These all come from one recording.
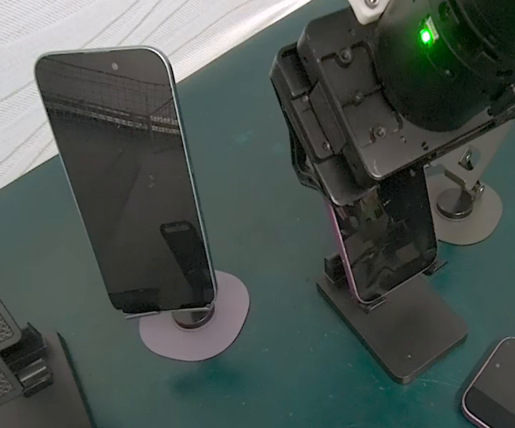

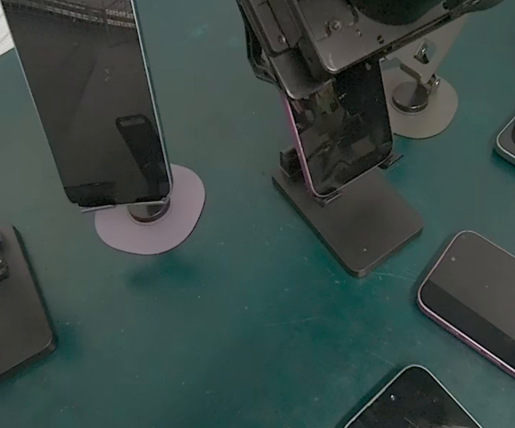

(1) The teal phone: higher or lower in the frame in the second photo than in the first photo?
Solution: higher
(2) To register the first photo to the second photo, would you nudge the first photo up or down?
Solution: up
